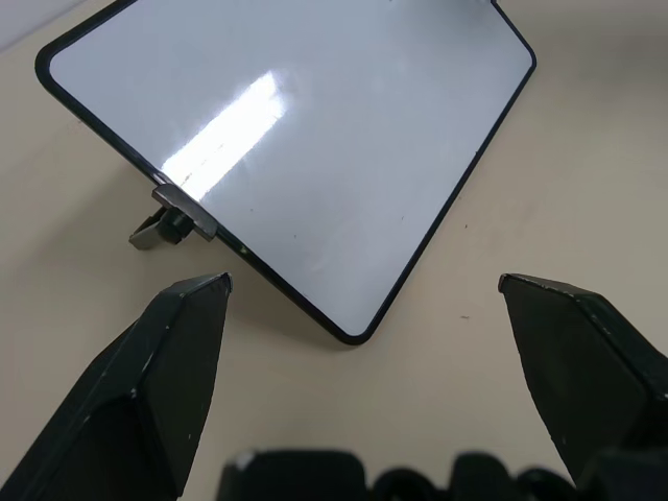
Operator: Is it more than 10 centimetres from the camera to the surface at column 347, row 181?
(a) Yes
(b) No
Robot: (a)
